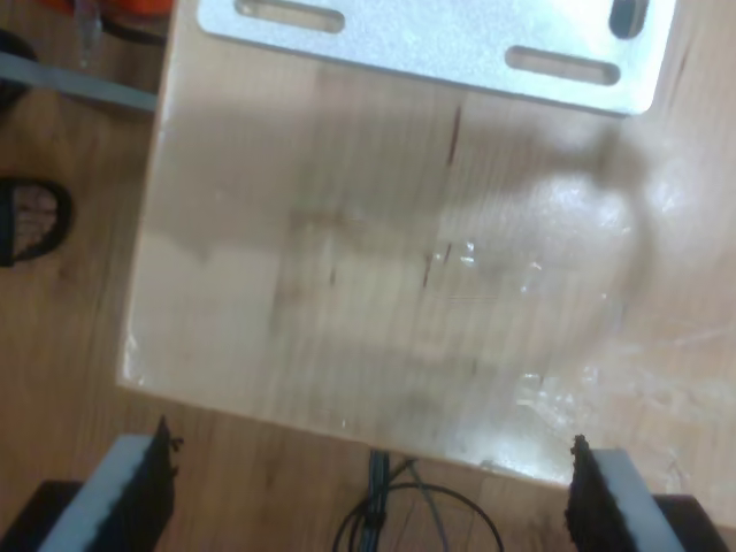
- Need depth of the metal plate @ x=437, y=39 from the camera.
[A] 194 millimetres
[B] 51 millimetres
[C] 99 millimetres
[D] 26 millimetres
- A
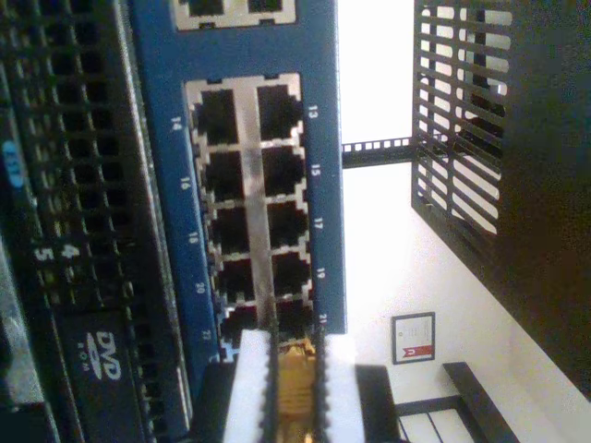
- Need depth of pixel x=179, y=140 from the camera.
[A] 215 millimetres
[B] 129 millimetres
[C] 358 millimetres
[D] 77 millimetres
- B
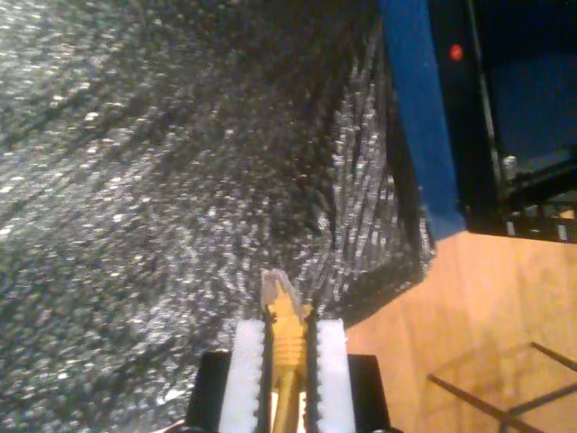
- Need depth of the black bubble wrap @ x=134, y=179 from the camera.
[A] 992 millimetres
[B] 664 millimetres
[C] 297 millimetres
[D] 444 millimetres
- C
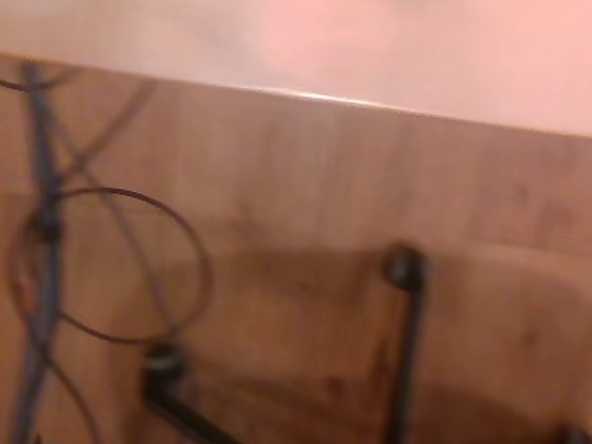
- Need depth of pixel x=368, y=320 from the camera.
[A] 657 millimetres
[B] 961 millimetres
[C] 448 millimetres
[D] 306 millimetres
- B
